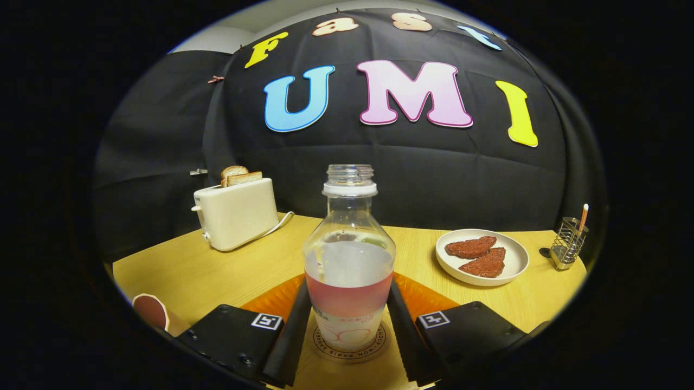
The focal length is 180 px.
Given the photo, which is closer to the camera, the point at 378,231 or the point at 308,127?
the point at 378,231

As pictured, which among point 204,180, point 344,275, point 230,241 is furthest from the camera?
point 204,180

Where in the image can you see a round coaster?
(351,356)

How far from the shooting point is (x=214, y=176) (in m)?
0.723

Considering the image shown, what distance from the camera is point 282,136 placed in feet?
1.901

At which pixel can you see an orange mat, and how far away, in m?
(276, 297), 0.096 m

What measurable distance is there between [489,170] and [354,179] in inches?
20.49

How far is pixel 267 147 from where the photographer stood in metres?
0.611

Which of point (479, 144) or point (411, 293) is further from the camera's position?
point (479, 144)

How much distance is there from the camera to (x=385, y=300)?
110mm

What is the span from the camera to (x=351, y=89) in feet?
1.525

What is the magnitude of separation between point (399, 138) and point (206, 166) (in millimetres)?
960

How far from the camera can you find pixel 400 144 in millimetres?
471

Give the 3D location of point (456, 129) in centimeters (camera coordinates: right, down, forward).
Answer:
(30.2, -24.2, 40.8)

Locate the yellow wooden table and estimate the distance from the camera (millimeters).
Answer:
(217, 271), 246 millimeters

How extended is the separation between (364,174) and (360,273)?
64 millimetres

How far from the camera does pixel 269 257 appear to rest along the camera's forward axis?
0.325 m

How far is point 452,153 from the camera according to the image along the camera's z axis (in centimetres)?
43.3

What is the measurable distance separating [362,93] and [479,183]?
1.566 feet
